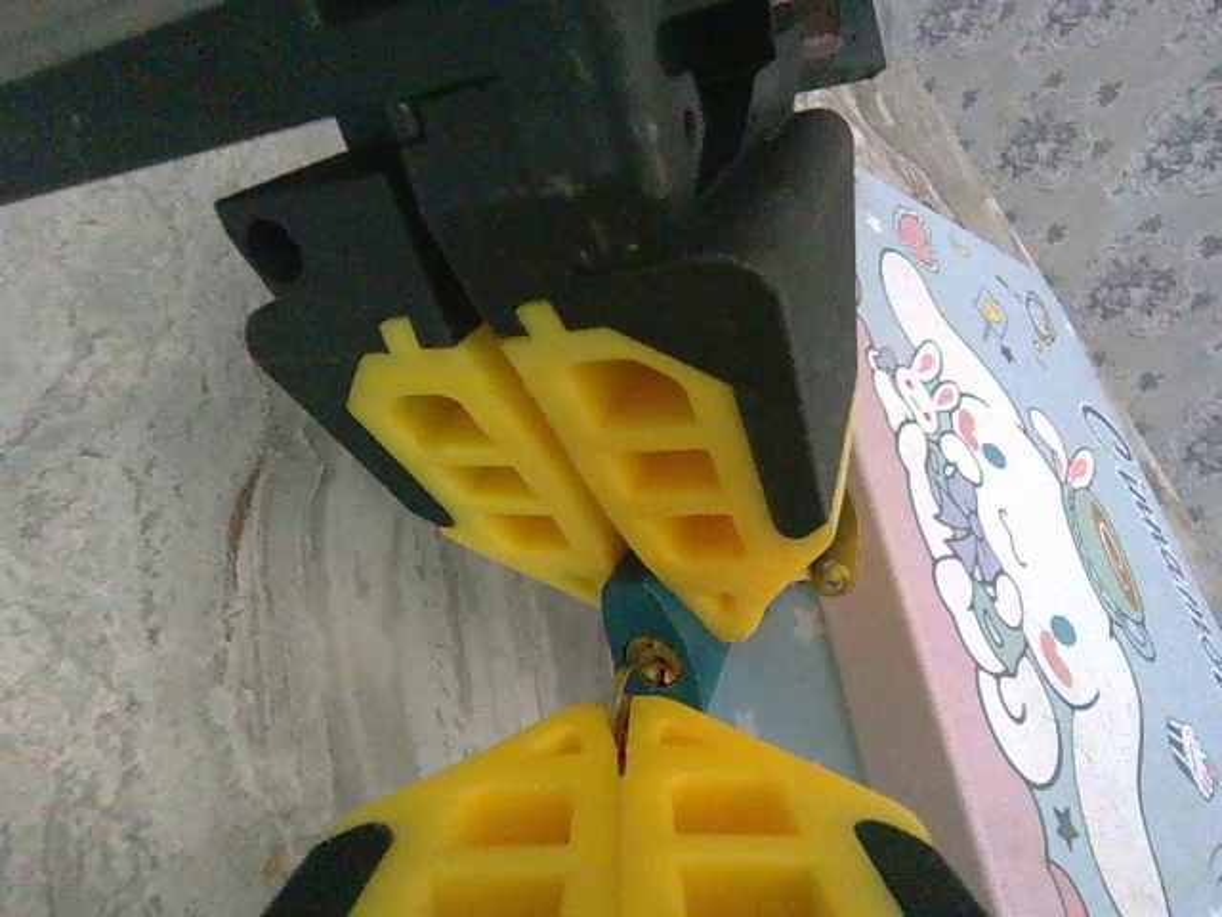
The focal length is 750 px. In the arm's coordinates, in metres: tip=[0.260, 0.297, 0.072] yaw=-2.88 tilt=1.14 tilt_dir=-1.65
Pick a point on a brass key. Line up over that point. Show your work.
Brass key: pixel (623, 707)
Going straight down, the gripper lands at: (440, 804)
Gap right in the image ~ -0.005 m (as if seen from straight overhead; perspective puts the point's pixel right of the landing spot)
Gap up in the image ~ 0.002 m
Image right, in the arm's axes = (cos(yaw), sin(yaw)) = (cos(-2.88), sin(-2.88)) = (-0.966, -0.259)
Image up, in the arm's axes = (-sin(yaw), cos(yaw)) = (0.259, -0.966)
Move = gap right * image right + gap up * image up = -0.005 * (-0.966, -0.259) + 0.002 * (0.259, -0.966) = (0.005, -0.001) m
New position = tip + move = (0.260, 0.297) + (0.005, -0.001) = (0.265, 0.296) m
Length of the move = sqrt(0.005**2 + (-0.001)**2) = 0.005 m
Lined up already (within 0.02 m)? 0.005 < 0.02, so yes
